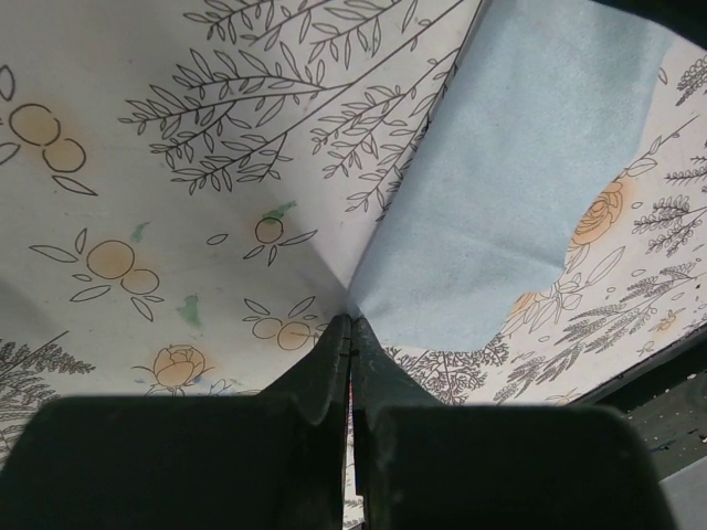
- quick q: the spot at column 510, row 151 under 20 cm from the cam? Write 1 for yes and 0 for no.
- 1
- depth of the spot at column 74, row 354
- Approximately 12.9 cm
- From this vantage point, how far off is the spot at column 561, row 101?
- Approximately 12.5 cm
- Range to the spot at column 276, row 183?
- Approximately 11.7 cm
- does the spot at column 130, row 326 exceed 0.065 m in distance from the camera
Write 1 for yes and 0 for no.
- 1
